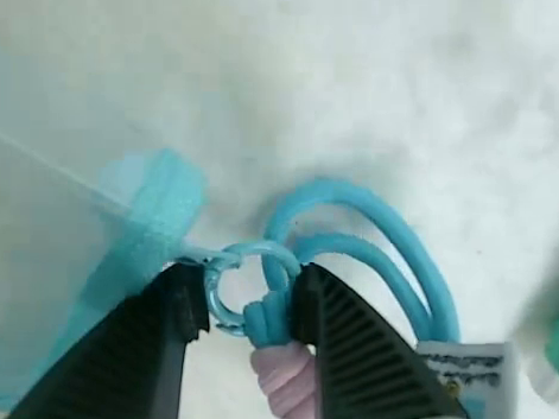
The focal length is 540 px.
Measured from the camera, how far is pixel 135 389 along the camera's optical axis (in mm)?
90

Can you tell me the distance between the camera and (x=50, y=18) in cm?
12.3

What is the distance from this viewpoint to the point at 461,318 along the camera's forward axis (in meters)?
0.183

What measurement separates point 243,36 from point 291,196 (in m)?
0.047

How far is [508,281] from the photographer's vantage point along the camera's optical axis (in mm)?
173

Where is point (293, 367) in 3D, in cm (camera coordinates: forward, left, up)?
(13.0, -0.3, -3.8)

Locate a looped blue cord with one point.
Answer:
(376, 241)

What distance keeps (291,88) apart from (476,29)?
44 millimetres

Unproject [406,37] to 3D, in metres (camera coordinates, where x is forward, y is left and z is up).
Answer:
(0.125, -0.029, 0.039)

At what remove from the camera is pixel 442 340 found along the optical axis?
0.477 ft

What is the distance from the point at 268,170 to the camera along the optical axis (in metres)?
0.148

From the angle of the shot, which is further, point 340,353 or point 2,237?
point 2,237

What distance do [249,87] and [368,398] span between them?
7.8 cm

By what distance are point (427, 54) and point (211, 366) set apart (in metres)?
0.135

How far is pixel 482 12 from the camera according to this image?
0.397 ft

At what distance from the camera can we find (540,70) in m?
0.129
